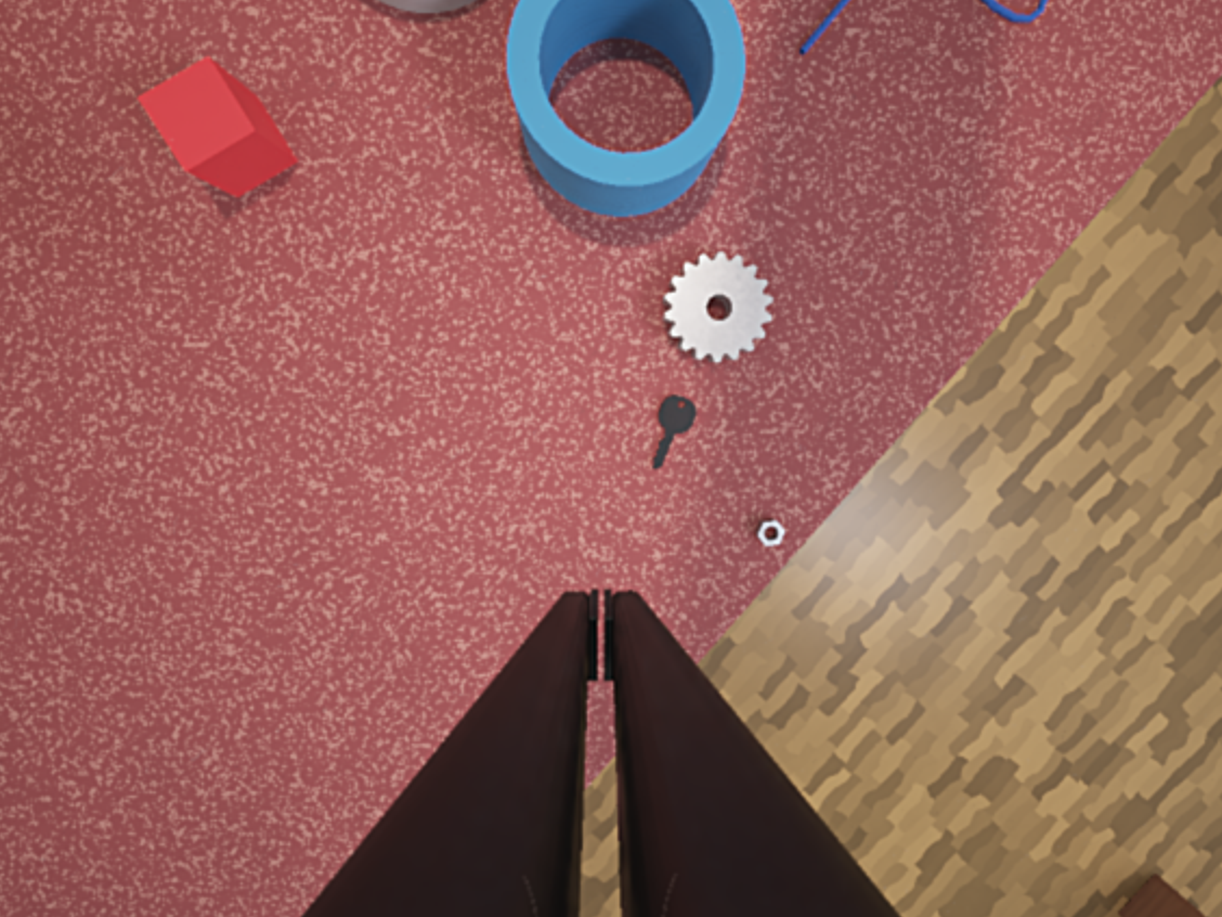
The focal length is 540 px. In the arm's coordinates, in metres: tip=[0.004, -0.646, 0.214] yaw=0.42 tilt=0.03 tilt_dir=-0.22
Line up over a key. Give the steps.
Key: pixel (672, 423)
Going straight down, the gripper lands at: (593, 473)
Gap right in the picture ≈ 0.043 m
Gap up in the picture ≈ 0.028 m
Picture right, in the arm's axes = (cos(yaw), sin(yaw)) = (cos(0.42), sin(0.42)) = (0.913, 0.408)
Picture up, in the arm's axes = (-sin(yaw), cos(yaw)) = (-0.408, 0.913)
Move = gap right × picture right + gap up × picture up = 0.043 × (0.913, 0.408) + 0.028 × (-0.408, 0.913) = (0.028, 0.043) m
Goal = tip + move = (0.004, -0.646) + (0.028, 0.043) = (0.032, -0.603) m
Distance to move = √(0.028² + 0.043²) = 0.051 m
Lined up before the move (within 0.02 m)? 0.051 ≥ 0.02, so no
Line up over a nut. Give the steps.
Nut: pixel (776, 534)
Going straight down, the gripper lands at: (593, 473)
Gap right in the picture ≈ 0.102 m
Gap up in the picture ≈ -0.034 m
Picture right, in the arm's axes = (cos(yaw), sin(yaw)) = (cos(0.42), sin(0.42)) = (0.913, 0.408)
Picture up, in the arm's axes = (-sin(yaw), cos(yaw)) = (-0.408, 0.913)
Move = gap right × picture right + gap up × picture up = 0.102 × (0.913, 0.408) + (-0.034) × (-0.408, 0.913) = (0.107, 0.011) m
Goal = tip + move = (0.004, -0.646) + (0.107, 0.011) = (0.111, -0.635) m
Distance to move = √(0.107² + 0.011²) = 0.108 m
Lined up before the move (within 0.02 m)? 0.108 ≥ 0.02, so no
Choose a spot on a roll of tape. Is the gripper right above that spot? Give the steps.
Roll of tape: pixel (651, 14)
Going straight down, the gripper lands at: (593, 473)
Gap right in the picture ≈ 0.028 m
Gap up in the picture ≈ 0.225 m
Picture right, in the arm's axes = (cos(yaw), sin(yaw)) = (cos(0.42), sin(0.42)) = (0.913, 0.408)
Picture up, in the arm's axes = (-sin(yaw), cos(yaw)) = (-0.408, 0.913)
Move = gap right × picture right + gap up × picture up = 0.028 × (0.913, 0.408) + 0.225 × (-0.408, 0.913) = (-0.066, 0.217) m
Goal = tip + move = (0.004, -0.646) + (-0.066, 0.217) = (-0.062, -0.429) m
Distance to move = √((-0.066)² + 0.217²) = 0.227 m
Lined up (within 0.02 m)? 0.227 ≥ 0.02, so no
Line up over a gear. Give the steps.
Gear: pixel (735, 302)
Going straight down, the gripper lands at: (593, 473)
Gap right in the picture ≈ 0.074 m
Gap up in the picture ≈ 0.092 m
Picture right, in the arm's axes = (cos(yaw), sin(yaw)) = (cos(0.42), sin(0.42)) = (0.913, 0.408)
Picture up, in the arm's axes = (-sin(yaw), cos(yaw)) = (-0.408, 0.913)
Move = gap right × picture right + gap up × picture up = 0.074 × (0.913, 0.408) + 0.092 × (-0.408, 0.913) = (0.030, 0.114) m
Goal = tip + move = (0.004, -0.646) + (0.030, 0.114) = (0.034, -0.532) m
Distance to move = √(0.030² + 0.114²) = 0.118 m
Lined up before the move (within 0.02 m)? 0.118 ≥ 0.02, so no
